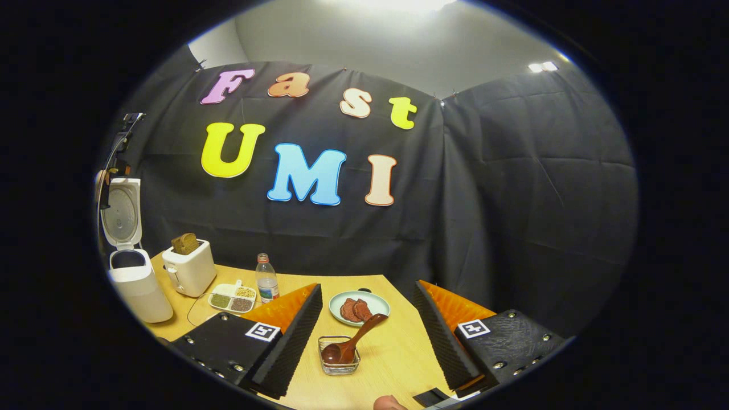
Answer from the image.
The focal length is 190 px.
distance from the surface at (218, 255) to the surface at (386, 277) is roughly 889 mm
The surface at (367, 90) appears at a camera distance of 858 mm.
Measured from the camera, the surface at (470, 214) is 818 mm away.
